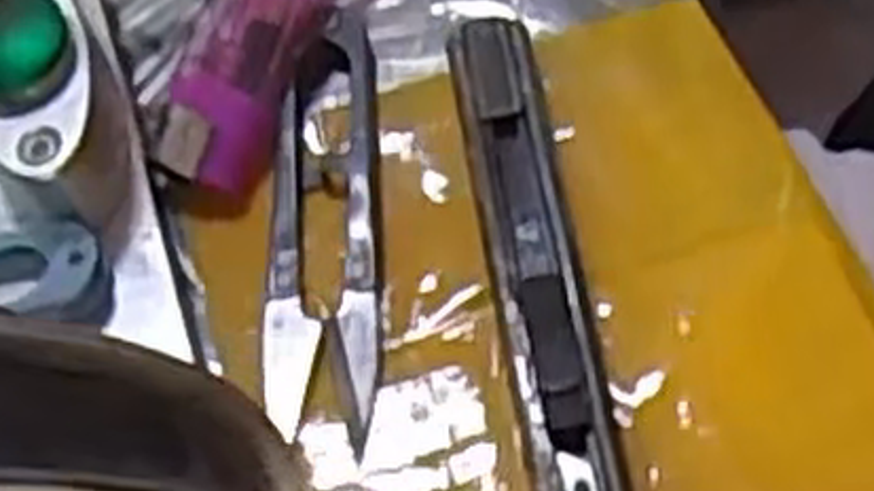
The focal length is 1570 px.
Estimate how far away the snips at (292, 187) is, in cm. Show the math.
Edge pixels: (320, 34), (300, 431)
Physical size ≈ 8.3 cm
Apparent size = sqrt((320 - 300)^2 + (431 - 34)^2) = 398 px
Distance from the camera = focal length * physical size / apparent size = 1570 * 8.3 / 398 = 32.7 cm
